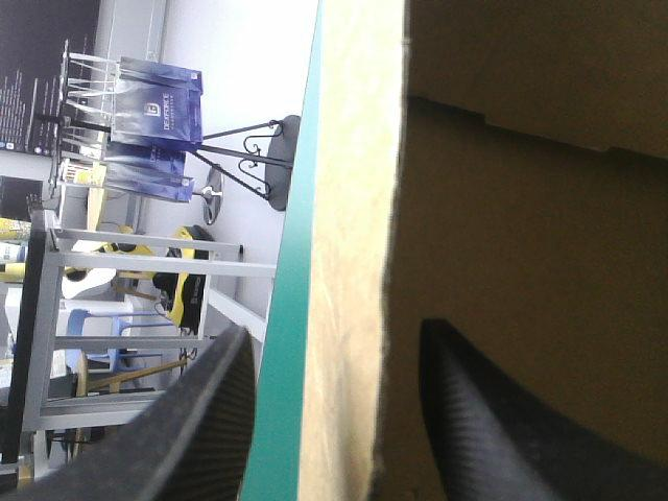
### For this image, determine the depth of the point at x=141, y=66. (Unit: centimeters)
I'd estimate 226 centimeters.

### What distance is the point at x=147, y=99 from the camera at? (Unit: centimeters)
The camera is 227 centimeters from the point at x=147, y=99.

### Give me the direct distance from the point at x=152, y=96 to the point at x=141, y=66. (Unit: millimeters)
It's about 136 millimeters.

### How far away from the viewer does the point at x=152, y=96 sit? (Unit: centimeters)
The camera is 227 centimeters from the point at x=152, y=96.

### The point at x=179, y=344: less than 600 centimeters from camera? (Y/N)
Y

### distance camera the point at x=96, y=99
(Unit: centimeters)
Approximately 223 centimeters.

